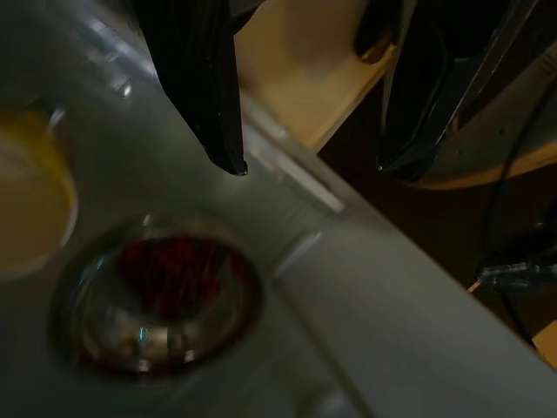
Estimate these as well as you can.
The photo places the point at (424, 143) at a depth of 0.09 metres.
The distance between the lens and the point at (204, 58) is 0.07 metres.
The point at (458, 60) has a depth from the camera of 0.07 metres.
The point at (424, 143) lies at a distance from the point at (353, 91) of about 0.83 metres.
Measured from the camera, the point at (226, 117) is 0.08 metres away.
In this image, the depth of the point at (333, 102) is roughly 0.85 metres.
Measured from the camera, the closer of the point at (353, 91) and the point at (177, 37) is the point at (177, 37).
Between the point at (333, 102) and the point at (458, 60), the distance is 0.83 metres.
